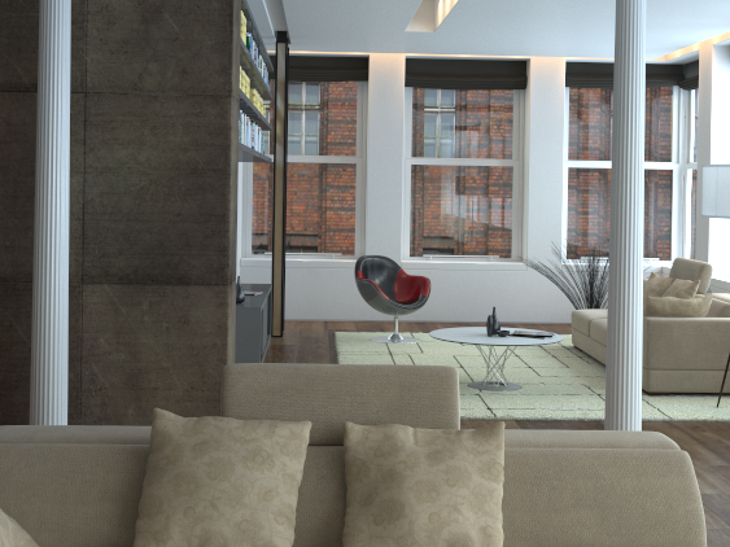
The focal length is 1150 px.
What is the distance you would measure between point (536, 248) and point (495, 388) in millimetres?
4531

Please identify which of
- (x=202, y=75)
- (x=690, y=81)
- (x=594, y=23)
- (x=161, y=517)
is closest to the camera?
(x=161, y=517)

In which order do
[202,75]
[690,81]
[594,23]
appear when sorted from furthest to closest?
[690,81]
[594,23]
[202,75]

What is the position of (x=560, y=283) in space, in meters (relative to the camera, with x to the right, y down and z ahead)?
(2.00, 0.10, 11.78)

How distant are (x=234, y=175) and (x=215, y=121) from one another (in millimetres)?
353

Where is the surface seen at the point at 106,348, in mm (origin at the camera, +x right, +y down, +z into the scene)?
(-1365, 391, 6127)

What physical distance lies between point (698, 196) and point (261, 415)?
897cm

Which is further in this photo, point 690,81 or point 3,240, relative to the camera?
point 690,81

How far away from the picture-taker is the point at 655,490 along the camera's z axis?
376cm

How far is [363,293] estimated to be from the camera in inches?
439

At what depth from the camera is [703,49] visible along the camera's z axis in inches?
459

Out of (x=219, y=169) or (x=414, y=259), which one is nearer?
(x=219, y=169)

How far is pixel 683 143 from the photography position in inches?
524

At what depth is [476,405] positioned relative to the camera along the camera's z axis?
8115mm

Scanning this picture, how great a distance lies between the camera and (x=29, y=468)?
146 inches

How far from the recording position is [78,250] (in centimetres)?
608

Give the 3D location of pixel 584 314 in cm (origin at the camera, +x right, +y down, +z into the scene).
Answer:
(203, 37, 1071)

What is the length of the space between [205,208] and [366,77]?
721 cm

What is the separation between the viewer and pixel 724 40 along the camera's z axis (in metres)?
11.0

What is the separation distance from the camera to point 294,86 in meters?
13.1

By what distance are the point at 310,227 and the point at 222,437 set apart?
965cm

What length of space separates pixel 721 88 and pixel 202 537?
9.28 meters
